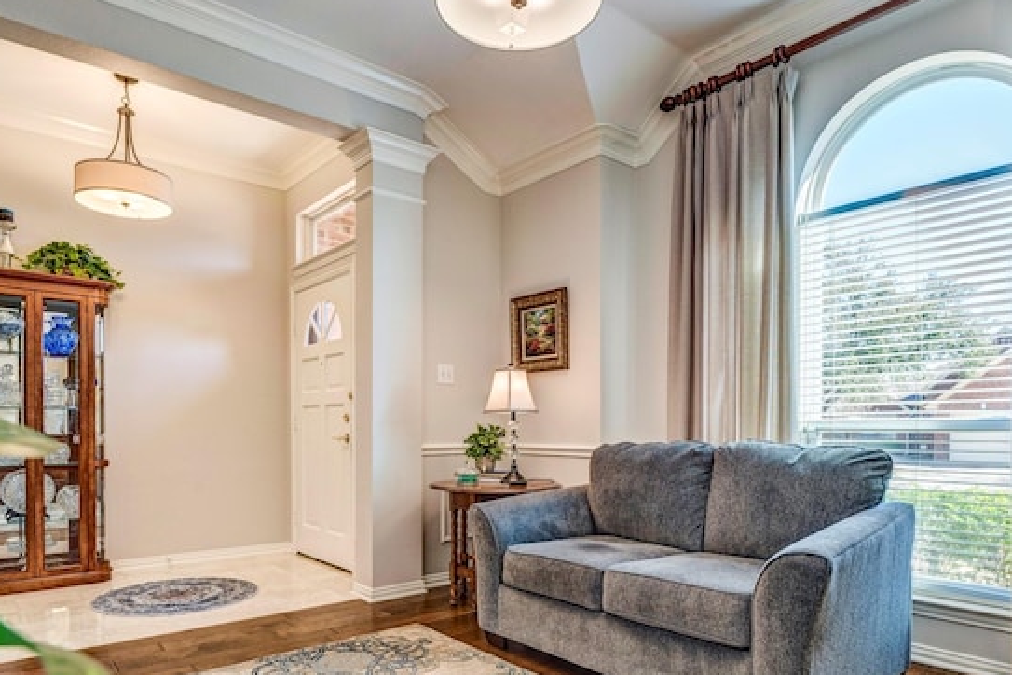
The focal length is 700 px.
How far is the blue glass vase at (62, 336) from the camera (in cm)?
426.6
